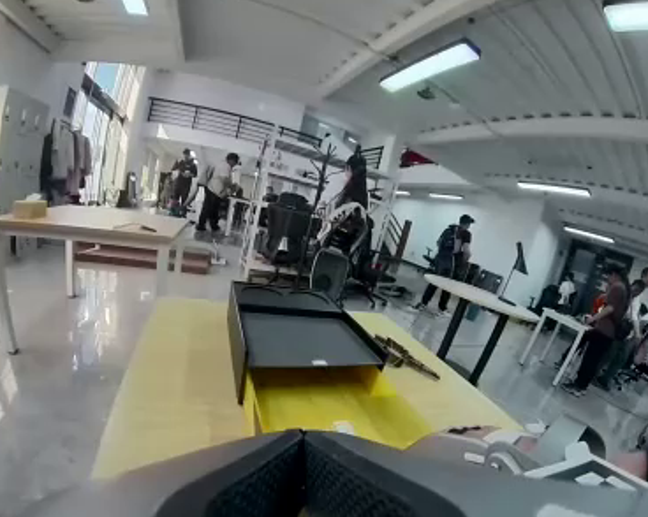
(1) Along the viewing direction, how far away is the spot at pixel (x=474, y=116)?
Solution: 18.1 feet
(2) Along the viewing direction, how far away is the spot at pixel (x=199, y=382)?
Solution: 2.0 feet
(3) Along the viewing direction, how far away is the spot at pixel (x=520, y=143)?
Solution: 19.0 feet
